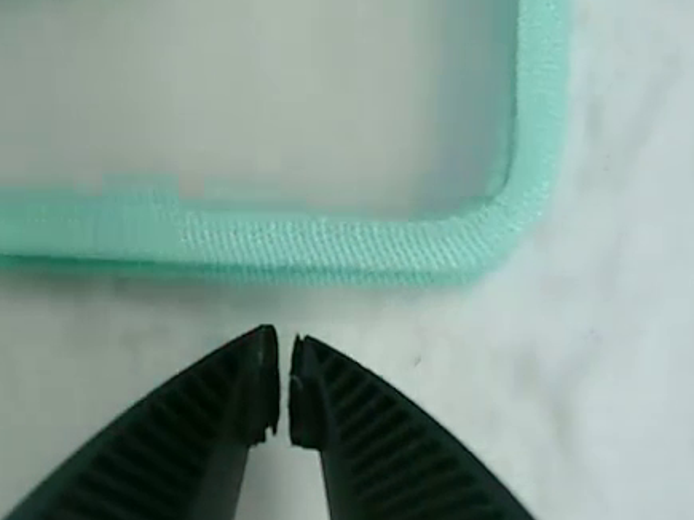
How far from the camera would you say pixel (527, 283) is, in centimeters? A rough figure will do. 16 cm
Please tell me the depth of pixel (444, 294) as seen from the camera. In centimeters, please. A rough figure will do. 16 cm
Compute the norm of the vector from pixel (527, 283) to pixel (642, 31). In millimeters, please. 62 mm
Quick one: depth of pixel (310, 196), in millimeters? 157 mm
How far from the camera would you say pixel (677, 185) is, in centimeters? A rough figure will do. 16 cm
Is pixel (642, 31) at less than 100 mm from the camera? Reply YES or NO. NO
